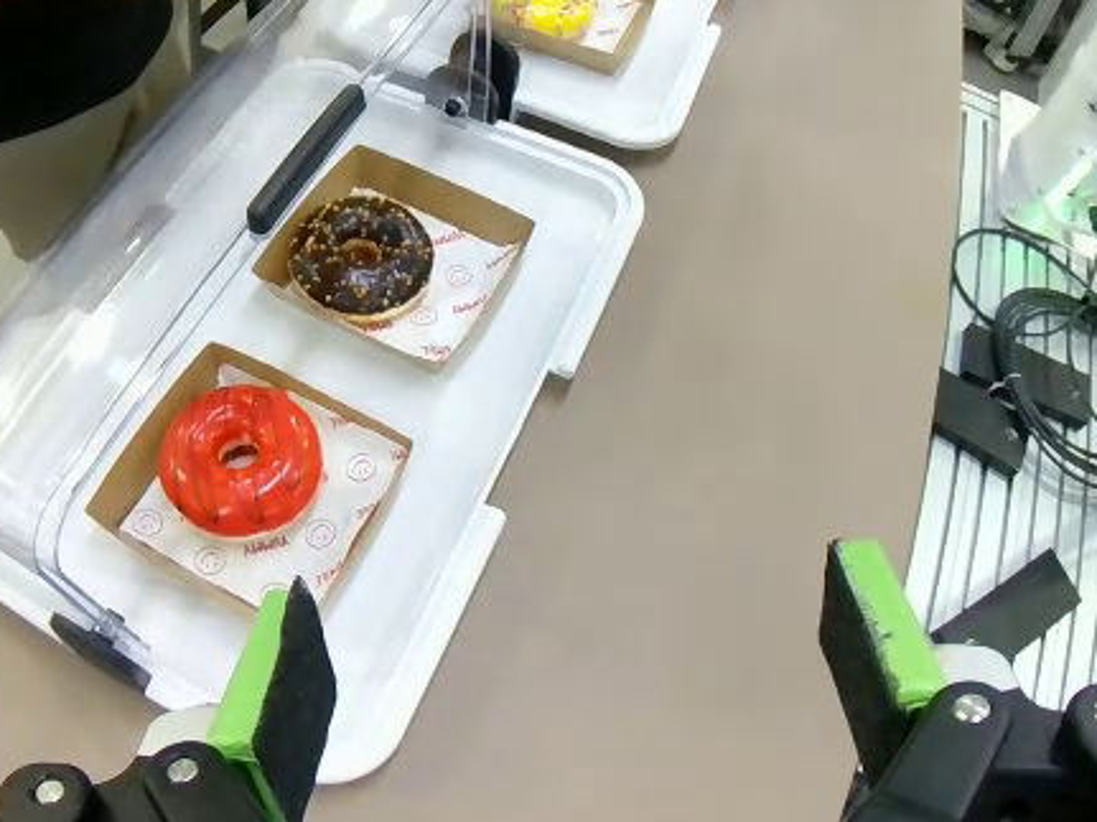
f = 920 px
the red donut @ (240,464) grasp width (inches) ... 3.5
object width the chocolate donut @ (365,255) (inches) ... 3.5
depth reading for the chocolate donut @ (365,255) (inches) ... 23.1
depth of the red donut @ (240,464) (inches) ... 19.6
